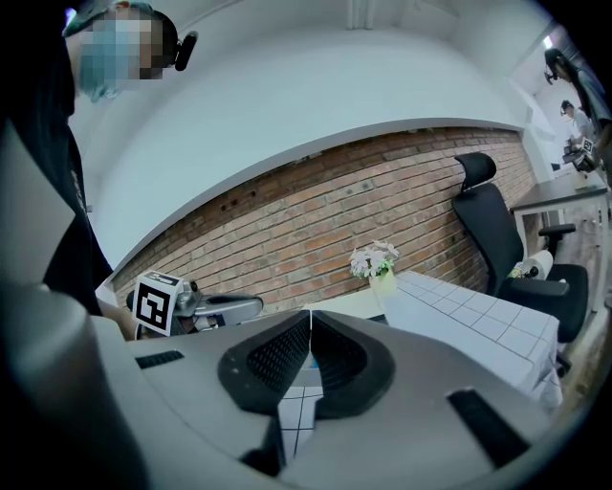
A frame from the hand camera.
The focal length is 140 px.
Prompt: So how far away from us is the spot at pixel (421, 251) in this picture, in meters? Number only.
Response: 0.611

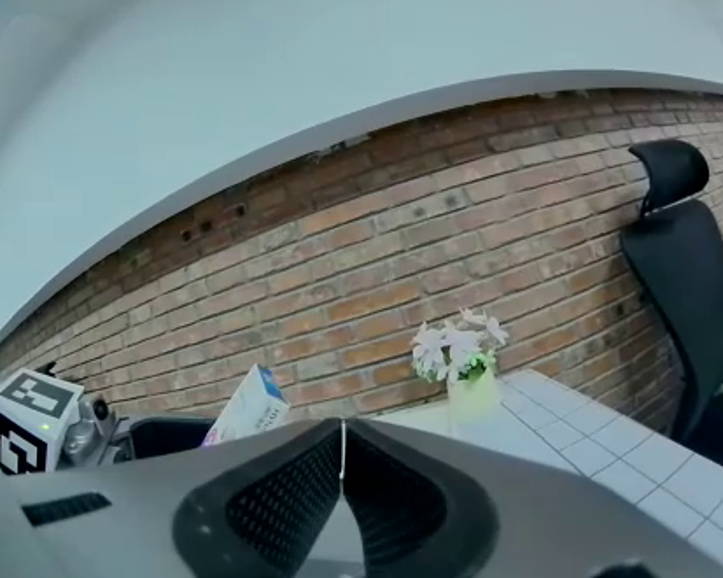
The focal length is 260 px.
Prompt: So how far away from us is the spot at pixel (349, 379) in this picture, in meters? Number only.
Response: 0.642

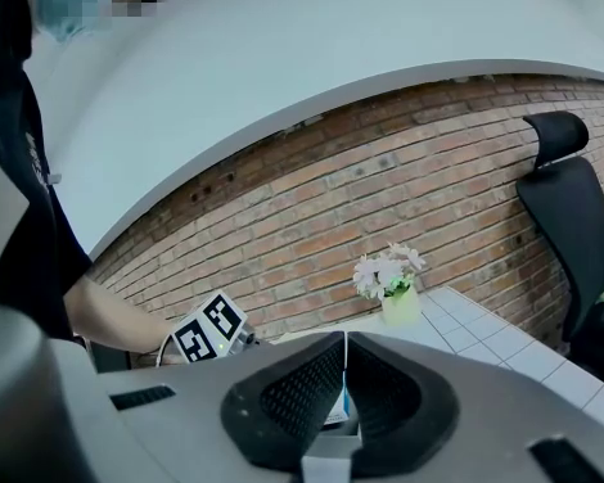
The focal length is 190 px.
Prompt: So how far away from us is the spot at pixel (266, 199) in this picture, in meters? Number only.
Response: 0.694

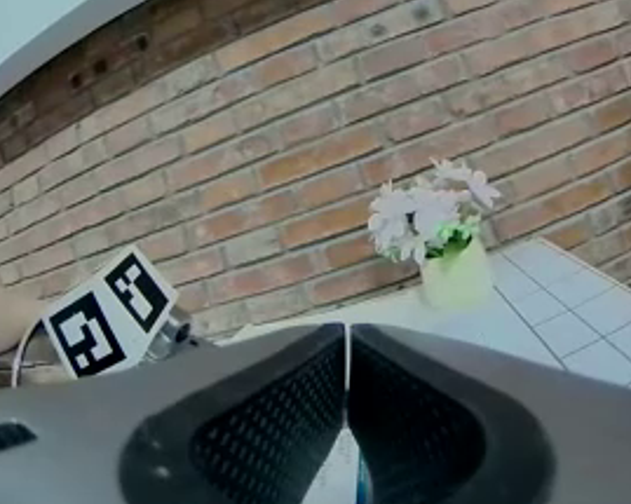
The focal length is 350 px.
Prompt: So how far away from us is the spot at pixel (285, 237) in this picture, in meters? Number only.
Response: 0.669

